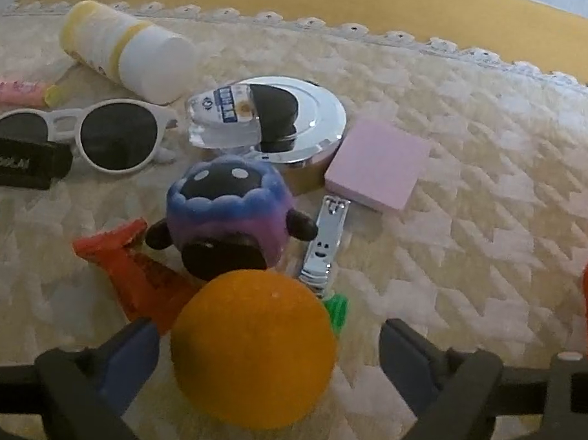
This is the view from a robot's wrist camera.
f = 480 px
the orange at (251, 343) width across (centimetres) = 5.2
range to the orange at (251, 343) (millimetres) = 139
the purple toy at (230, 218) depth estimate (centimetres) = 17.1
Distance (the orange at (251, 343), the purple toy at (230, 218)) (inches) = 1.9
